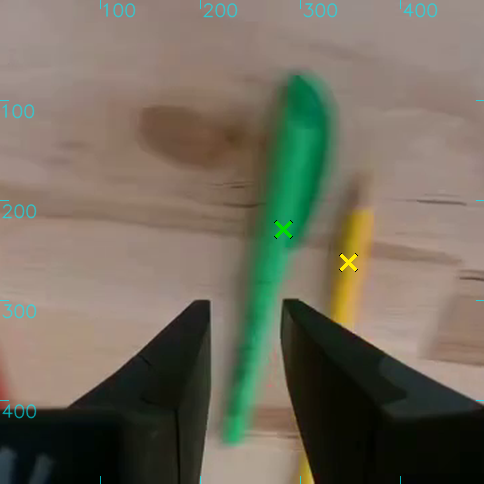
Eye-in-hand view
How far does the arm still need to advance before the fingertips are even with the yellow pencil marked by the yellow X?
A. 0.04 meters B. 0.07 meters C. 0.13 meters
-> A
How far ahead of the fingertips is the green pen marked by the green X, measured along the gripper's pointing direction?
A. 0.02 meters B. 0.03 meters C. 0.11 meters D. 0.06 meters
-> B
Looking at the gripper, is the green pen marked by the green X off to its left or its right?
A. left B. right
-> B
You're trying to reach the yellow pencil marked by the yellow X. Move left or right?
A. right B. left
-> A
